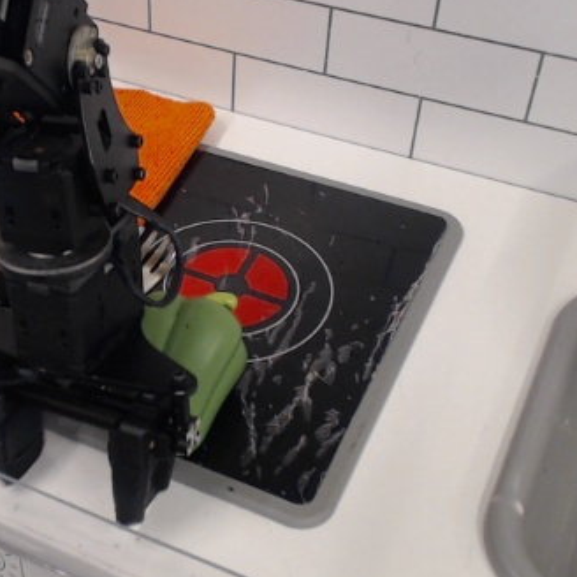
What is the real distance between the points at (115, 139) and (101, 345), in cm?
7.6
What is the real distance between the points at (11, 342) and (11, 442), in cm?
4.8
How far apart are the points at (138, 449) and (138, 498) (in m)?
0.025
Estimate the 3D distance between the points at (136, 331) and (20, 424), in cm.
6.5
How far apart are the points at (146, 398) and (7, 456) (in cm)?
7.2
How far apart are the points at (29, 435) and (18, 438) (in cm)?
0.7
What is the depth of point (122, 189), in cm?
34.7
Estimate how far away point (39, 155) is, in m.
0.328
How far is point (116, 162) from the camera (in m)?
0.339
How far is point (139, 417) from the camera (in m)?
0.366
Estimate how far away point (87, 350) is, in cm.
36.3
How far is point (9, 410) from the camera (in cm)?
40.4
